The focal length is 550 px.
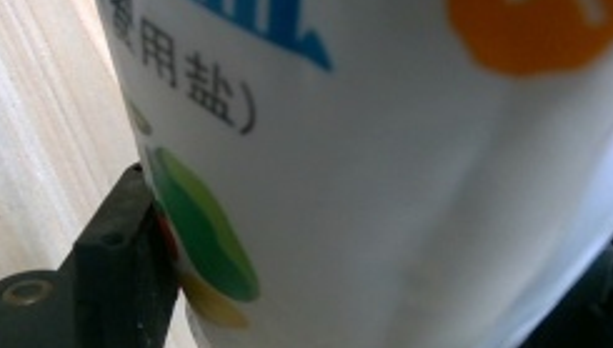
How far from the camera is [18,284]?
0.222ft

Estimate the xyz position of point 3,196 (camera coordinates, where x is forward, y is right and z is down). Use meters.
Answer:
(0.157, -0.091, 0.007)

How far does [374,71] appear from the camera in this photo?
0.04 m

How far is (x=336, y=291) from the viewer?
0.06m

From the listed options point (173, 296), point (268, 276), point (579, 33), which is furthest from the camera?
point (173, 296)

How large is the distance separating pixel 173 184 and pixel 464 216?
0.107 feet

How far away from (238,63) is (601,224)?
3.8 cm

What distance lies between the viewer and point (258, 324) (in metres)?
0.07

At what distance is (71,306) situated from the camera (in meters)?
0.06

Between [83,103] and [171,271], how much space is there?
0.410 ft

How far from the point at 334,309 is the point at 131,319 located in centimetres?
2.8

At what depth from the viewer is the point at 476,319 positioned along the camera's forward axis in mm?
62

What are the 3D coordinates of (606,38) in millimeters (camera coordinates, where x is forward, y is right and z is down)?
(39, 21, -9)

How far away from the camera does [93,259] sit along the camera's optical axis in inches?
2.72

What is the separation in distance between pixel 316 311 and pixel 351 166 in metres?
0.02

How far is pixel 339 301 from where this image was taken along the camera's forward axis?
63 mm

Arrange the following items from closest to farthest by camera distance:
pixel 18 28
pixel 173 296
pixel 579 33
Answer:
pixel 579 33
pixel 173 296
pixel 18 28

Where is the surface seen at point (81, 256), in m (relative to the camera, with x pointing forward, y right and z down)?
(0.069, -0.029, 0.011)

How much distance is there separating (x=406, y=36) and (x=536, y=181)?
0.02 meters

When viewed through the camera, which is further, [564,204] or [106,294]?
[106,294]

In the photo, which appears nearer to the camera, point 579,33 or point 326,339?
point 579,33

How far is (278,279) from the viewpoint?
64mm

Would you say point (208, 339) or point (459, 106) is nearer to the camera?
point (459, 106)
